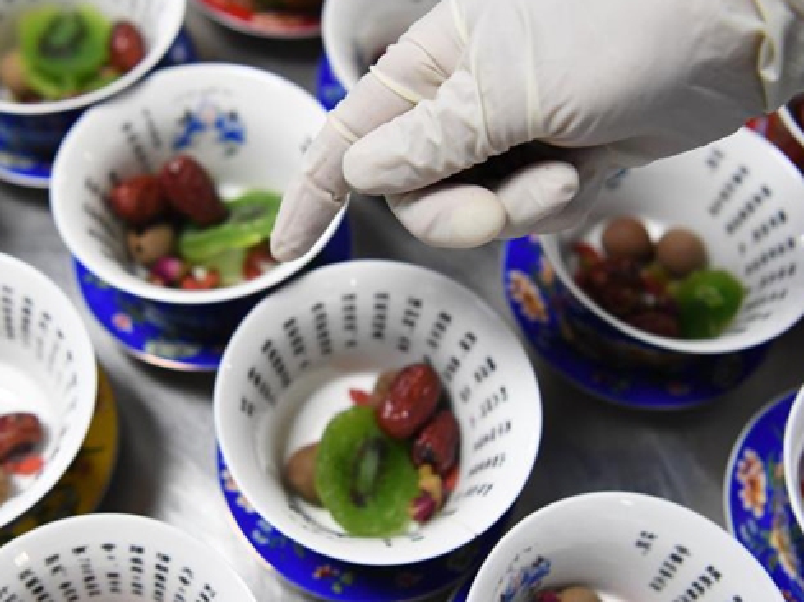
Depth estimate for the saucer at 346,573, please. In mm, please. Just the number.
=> 417
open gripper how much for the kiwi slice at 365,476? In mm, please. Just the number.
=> 44
